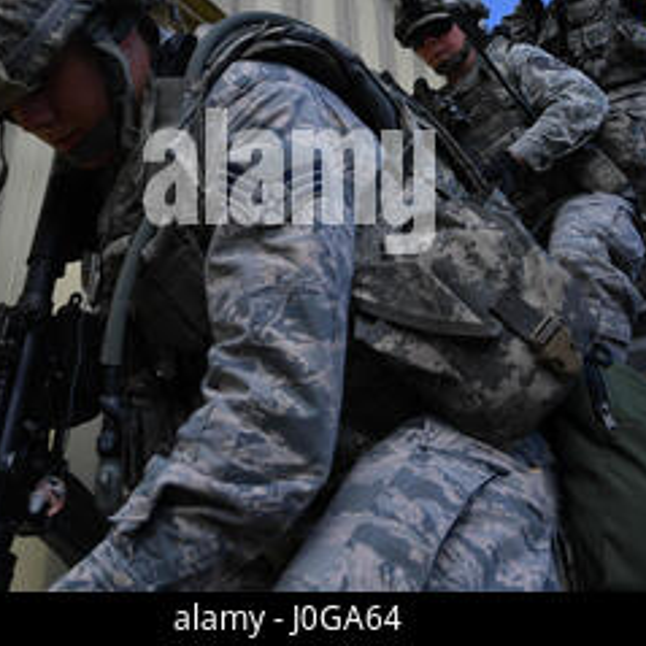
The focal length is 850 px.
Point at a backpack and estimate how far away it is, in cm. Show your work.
Location: (404, 306)
Opposite edges: (182, 112), (571, 382)
Size in the image = sqrt((571 - 182)^2 + (382 - 112)^2) = 474 px
Real size ≈ 43.9 cm
Depth = focal length * real size / size in the image = 850 * 43.9 / 474 = 78.7 cm
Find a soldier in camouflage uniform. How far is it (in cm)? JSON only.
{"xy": [266, 306], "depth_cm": 72.2}
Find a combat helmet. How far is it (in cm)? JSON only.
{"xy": [22, 6], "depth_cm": 98.6}
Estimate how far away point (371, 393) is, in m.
0.848
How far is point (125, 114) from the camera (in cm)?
100.0
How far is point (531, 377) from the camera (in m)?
0.772
